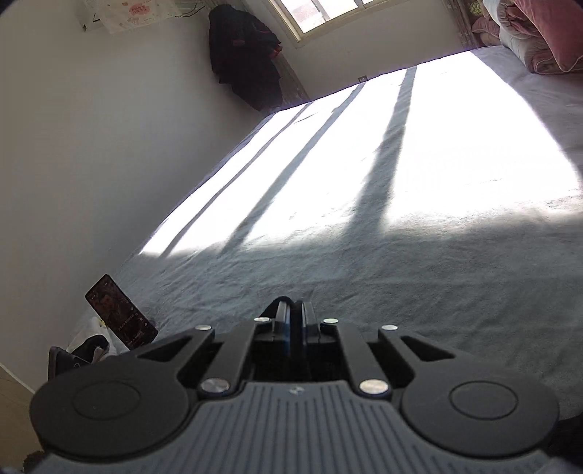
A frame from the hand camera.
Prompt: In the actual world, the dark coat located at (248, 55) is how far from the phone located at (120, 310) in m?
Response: 2.33

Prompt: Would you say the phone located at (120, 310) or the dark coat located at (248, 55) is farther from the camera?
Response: dark coat

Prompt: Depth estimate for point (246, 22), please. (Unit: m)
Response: 1.83

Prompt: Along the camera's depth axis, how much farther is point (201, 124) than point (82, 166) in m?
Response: 0.70

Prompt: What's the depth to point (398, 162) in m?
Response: 0.46

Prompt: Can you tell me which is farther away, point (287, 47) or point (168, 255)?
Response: point (287, 47)

